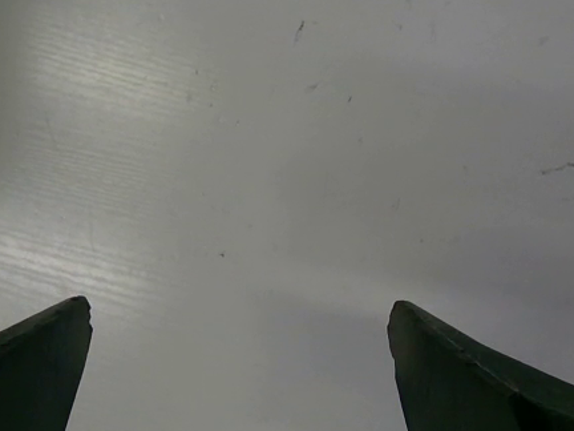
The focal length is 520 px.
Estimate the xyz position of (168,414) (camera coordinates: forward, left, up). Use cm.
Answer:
(29.0, 6.8, -11.4)

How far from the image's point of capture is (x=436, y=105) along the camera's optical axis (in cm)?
27.5

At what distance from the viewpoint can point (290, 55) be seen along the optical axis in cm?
27.2

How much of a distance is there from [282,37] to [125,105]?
89 mm

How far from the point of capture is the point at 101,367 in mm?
288

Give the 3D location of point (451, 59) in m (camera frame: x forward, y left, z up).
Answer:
(0.273, -0.082, 0.078)

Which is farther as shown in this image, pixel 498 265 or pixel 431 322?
pixel 498 265

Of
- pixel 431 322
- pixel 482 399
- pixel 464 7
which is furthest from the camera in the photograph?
pixel 464 7

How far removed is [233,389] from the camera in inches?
11.36

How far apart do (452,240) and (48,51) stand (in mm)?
235

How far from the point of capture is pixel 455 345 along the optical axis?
0.11 metres

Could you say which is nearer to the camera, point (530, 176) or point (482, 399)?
point (482, 399)

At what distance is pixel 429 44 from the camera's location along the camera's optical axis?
27.2 cm

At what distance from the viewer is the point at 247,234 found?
0.28 meters

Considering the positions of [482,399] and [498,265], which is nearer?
[482,399]

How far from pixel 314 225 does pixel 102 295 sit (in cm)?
12.3

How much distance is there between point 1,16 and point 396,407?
0.30 meters

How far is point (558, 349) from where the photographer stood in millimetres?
285

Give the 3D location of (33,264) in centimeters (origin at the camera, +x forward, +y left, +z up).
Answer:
(28.2, 14.2, -2.7)

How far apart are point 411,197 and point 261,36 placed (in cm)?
11.3

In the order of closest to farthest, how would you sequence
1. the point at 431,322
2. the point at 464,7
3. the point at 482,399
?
the point at 482,399
the point at 431,322
the point at 464,7

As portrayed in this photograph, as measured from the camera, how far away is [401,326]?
13.6 cm

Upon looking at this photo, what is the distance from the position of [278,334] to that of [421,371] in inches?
6.85
